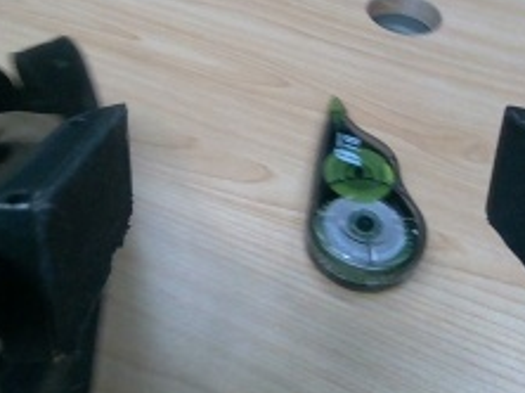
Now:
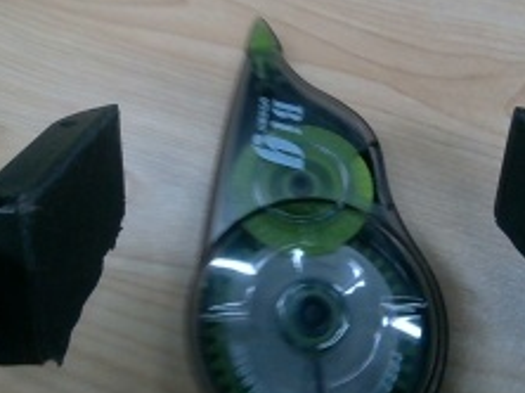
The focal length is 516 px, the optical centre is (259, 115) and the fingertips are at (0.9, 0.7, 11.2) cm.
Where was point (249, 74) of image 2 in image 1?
[330, 122]
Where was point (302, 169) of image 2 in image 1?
[360, 165]
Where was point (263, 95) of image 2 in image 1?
[339, 132]
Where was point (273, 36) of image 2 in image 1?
[341, 105]
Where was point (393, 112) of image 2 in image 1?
[403, 150]
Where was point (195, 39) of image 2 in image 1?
[295, 105]
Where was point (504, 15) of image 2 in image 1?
[467, 108]
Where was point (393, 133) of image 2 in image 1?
[403, 161]
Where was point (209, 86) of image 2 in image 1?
[304, 129]
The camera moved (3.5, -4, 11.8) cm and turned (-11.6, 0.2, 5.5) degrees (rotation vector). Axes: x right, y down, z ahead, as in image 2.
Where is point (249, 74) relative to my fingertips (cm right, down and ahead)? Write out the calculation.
Same point in image 1: (330, 122)
Lens distortion: small
Without the rotation = (330, 122) rotated by (11.6, -0.2, -5.5) degrees = (325, 10)
Parallax in x = 325 - 249 = 76 px
Pixels from centre = 325 - 259 = 66 px
Depth = (focal length * move right - pixels from centre * move ahead) / parallax = (516 * 3.5 - 66 * 11.8) / 76 = (1806 - 778.8) / 76 = 1027.2 / 76 = 13.5 cm
Right of the camera = (x - centre x) * depth / focal length = (249 - 259) * 13.5 / 516 = -0.3 cm
Down from the camera = (y - centre y) * depth / focal length = (74 - 115) * 13.5 / 516 = -1.1 cm
From the fingertips = (right, down, depth) - fingertips = (-0.3, -1.1, 13.5) - (0.9, 0.7, 11.2) = (-1.2, -1.8, 2.3) cm
Between the fingers? no
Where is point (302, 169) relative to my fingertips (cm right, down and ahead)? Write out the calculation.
Same point in image 1: (360, 165)
Lens distortion: small
Without the rotation = (360, 165) rotated by (11.6, -0.2, -5.5) degrees = (358, 50)
Parallax in y = 50 - 169 = -119 px
Pixels from centre = 50 - 115 = -65 px
Depth = (focal length * move down - pixels from centre * move ahead) / parallax = (516 * (-4) - (-65) * 11.8) / (-119) = (-2064 - (-767)) / (-119) = -1297 / (-119) = 10.9 cm
Right of the camera = (x - centre x) * depth / focal length = (302 - 259) * 10.9 / 516 = 0.9 cm
Down from the camera = (y - centre y) * depth / focal length = (169 - 115) * 10.9 / 516 = 1.1 cm
From the fingertips = (right, down, depth) - fingertips = (0.9, 1.1, 10.9) - (0.9, 0.7, 11.2) = (0.0, 0.4, -0.3) cm
Between the fingers? yes
